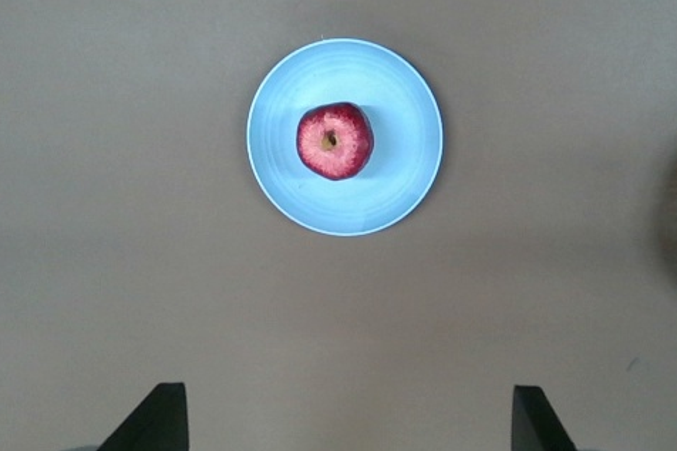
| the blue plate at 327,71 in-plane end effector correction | Left by 4.8 cm / up by 16.7 cm. |
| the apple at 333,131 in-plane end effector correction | Left by 3.6 cm / up by 10.3 cm. |
